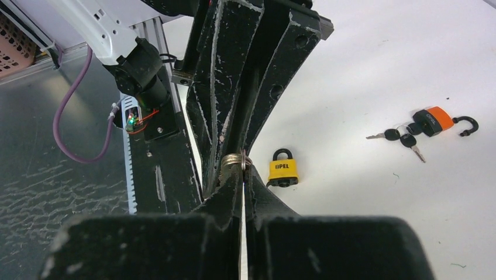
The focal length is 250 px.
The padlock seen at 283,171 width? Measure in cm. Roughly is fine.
The padlock seen at 283,171: about 4 cm.
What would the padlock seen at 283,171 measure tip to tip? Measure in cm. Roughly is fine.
7 cm end to end.
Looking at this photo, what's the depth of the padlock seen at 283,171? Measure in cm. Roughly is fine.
Roughly 40 cm.
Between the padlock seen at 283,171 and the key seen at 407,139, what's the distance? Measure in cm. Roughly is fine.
I'd say 22 cm.
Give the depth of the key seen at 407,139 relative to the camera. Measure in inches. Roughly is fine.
About 17 in from the camera.
